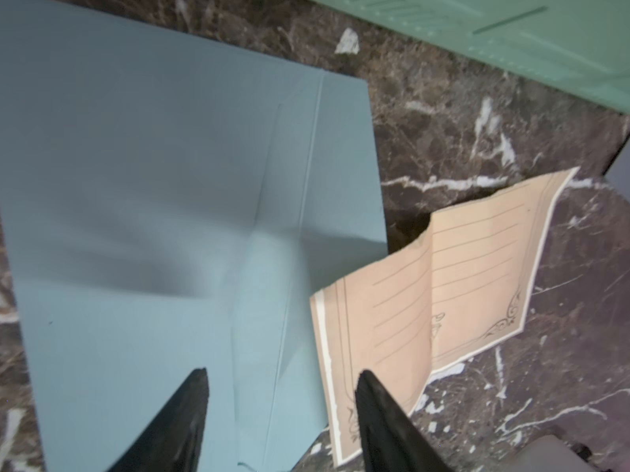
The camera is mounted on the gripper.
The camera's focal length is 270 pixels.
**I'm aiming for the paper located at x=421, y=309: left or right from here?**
right

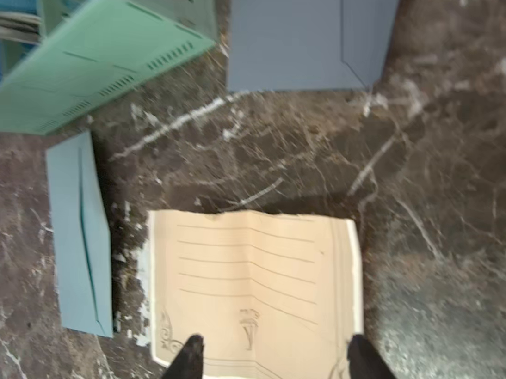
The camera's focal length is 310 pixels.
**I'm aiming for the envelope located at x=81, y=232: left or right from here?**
left

